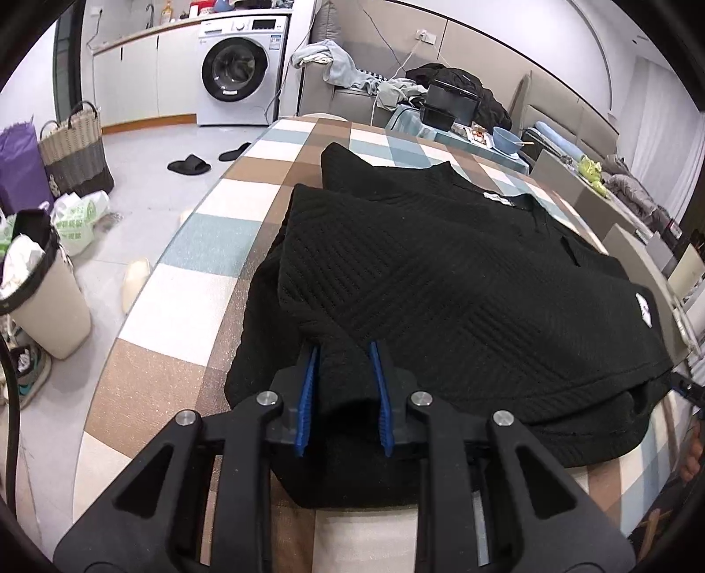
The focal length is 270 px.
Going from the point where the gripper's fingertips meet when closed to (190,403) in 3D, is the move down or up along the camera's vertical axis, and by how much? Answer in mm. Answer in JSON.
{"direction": "down", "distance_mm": 33}

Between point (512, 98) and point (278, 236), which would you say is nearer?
point (278, 236)

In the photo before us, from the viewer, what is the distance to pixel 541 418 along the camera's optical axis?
0.411ft

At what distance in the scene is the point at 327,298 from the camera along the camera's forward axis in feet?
0.47

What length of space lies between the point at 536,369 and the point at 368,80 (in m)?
1.86

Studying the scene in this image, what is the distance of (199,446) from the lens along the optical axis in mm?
58

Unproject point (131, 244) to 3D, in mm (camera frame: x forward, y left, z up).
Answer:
(812, 814, 127)

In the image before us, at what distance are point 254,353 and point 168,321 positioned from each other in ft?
0.22

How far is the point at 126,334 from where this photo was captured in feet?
0.43

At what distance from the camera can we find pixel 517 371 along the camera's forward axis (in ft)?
0.48

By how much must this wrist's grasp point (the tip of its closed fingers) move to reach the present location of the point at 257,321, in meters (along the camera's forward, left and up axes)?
(0.017, 0.047, 0.010)

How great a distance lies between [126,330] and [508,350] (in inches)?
10.03

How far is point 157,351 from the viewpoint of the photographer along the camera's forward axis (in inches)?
5.21

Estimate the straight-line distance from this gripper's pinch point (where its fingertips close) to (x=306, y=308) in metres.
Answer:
0.03

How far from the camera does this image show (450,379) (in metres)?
0.14

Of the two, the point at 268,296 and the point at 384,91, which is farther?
the point at 384,91

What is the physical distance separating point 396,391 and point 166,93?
99.46 inches

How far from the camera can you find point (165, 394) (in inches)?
4.59

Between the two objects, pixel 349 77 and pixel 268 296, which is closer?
pixel 268 296

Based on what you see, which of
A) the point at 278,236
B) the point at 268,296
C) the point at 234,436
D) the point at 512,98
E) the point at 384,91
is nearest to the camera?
the point at 234,436

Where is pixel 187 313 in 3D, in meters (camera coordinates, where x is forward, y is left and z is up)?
(0.155, 0.100, -0.023)

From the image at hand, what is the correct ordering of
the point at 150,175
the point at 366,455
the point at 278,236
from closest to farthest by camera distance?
the point at 366,455
the point at 278,236
the point at 150,175

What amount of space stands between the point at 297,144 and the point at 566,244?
1.446ft

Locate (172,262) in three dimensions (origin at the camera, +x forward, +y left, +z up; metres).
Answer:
(0.180, 0.130, 0.011)

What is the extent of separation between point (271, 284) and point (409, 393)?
4.43 inches

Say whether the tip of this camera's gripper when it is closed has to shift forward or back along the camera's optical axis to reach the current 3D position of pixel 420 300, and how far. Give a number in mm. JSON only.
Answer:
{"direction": "forward", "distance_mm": 33}

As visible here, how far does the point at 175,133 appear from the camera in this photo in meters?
1.57
